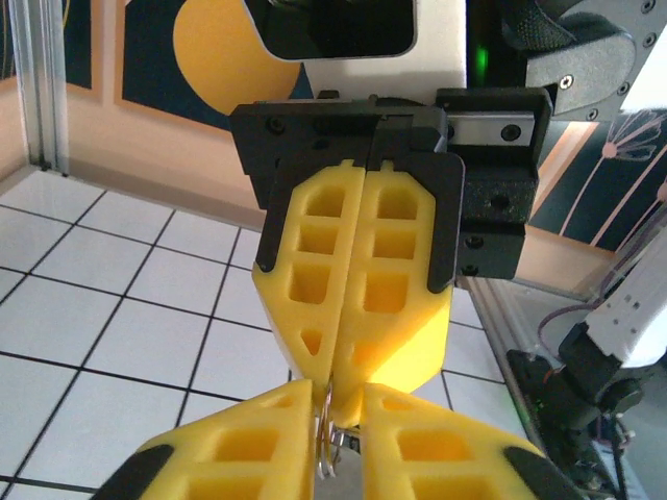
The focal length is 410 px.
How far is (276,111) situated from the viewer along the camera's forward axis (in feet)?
0.44

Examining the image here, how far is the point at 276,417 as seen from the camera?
0.242 ft

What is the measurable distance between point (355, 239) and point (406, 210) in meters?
0.02

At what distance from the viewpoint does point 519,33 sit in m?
0.17

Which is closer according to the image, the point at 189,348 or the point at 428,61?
the point at 428,61

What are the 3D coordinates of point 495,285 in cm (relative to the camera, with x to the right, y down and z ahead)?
(30.4, 6.2, 76.2)

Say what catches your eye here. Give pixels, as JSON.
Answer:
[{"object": "keyring", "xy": [326, 443]}]

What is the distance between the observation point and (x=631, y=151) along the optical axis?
2.182 ft

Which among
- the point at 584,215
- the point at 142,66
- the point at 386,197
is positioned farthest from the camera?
the point at 584,215

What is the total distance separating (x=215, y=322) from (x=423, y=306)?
420mm

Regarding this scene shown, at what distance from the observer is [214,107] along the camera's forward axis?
617 mm

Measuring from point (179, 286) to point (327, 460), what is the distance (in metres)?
0.45

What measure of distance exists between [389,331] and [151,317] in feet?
1.39

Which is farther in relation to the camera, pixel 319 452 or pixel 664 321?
pixel 664 321

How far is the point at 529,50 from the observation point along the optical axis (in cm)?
17.6

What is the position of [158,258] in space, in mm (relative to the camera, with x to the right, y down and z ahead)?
(-222, 8, 528)

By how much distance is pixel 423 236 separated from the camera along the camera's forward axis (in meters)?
0.10

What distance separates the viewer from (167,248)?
54.9 cm
